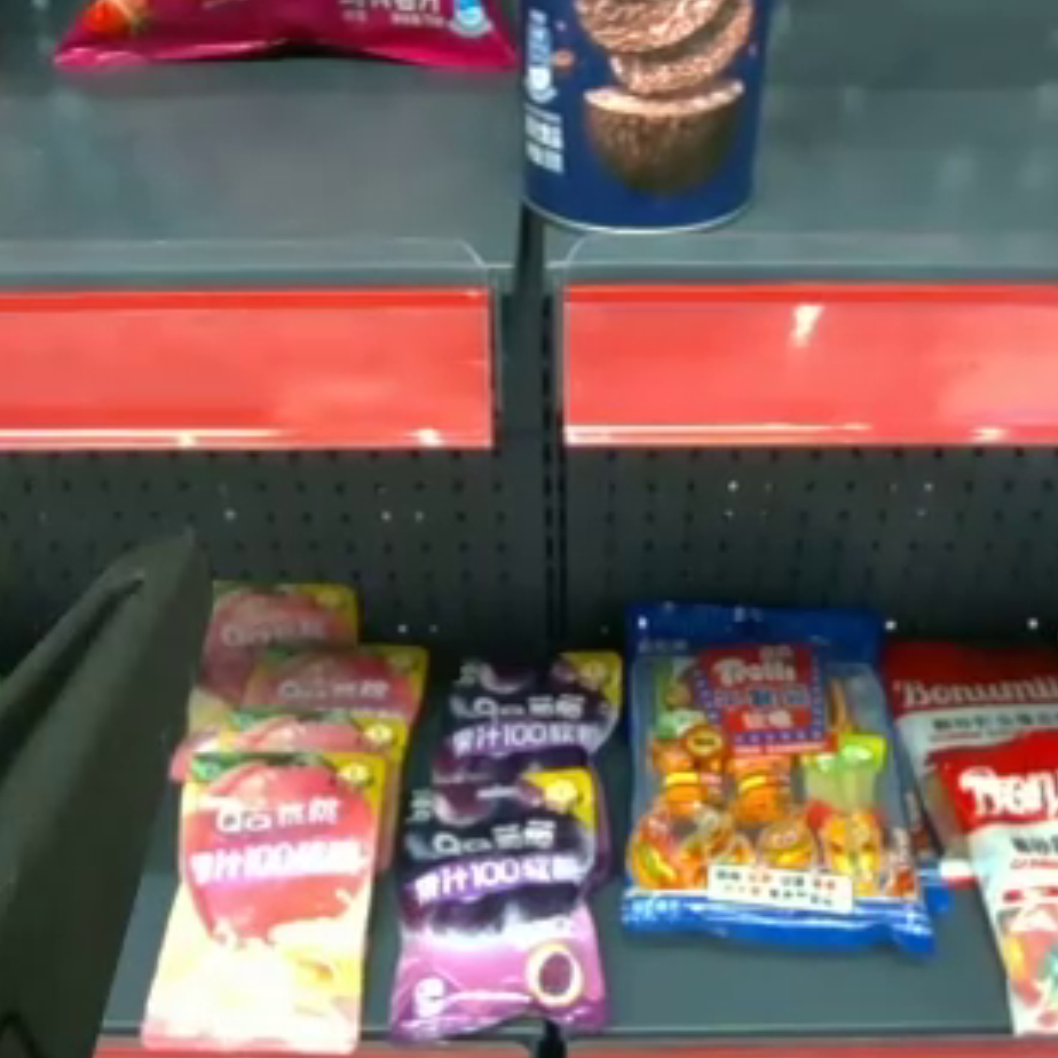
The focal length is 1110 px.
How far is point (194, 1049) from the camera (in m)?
0.556
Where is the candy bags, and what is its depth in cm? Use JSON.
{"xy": [778, 815], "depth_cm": 62.1}
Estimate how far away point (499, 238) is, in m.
0.290
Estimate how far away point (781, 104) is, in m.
0.363
